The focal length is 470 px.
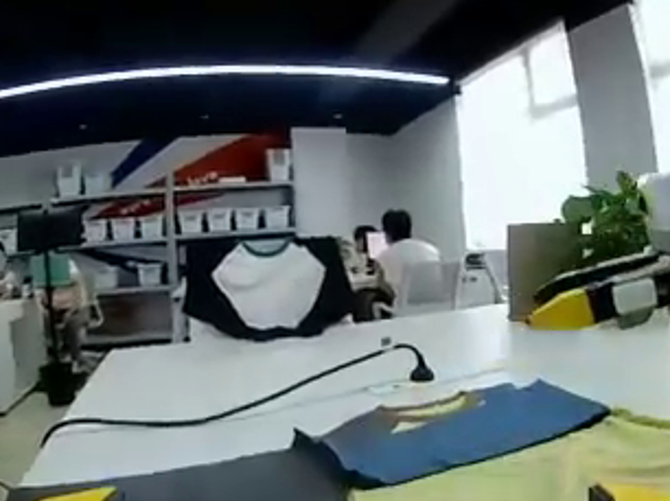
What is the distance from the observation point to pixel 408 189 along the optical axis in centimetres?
575.2

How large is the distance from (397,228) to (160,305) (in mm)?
3068

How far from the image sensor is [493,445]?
405 mm

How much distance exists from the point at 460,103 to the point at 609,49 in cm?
208.0

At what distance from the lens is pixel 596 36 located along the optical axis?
2651 millimetres

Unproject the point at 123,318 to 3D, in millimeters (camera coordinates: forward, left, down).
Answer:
(4894, 2454, 740)

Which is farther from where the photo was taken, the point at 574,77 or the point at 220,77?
the point at 220,77

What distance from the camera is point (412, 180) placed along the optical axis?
5607 mm

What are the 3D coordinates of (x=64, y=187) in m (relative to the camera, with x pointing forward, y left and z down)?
(4.665, 3.143, -0.792)

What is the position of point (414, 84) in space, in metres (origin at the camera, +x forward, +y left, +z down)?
(4.742, -0.845, -1.824)

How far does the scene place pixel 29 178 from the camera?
4.752 m

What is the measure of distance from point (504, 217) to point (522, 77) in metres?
1.297

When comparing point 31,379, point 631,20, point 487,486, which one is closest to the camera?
point 487,486

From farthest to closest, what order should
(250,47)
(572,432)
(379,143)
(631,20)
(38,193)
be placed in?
(379,143)
(38,193)
(250,47)
(631,20)
(572,432)

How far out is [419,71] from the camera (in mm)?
4276

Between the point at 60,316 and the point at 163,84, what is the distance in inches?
96.66

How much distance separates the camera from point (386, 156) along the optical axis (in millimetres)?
5900

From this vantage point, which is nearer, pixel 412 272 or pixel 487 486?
pixel 487 486

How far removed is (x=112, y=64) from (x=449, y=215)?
12.311 ft

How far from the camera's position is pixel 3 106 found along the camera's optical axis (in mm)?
3811

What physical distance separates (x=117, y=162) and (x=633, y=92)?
5.320 meters

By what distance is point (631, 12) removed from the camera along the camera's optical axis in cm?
231.1

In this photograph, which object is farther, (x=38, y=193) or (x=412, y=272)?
(x=38, y=193)
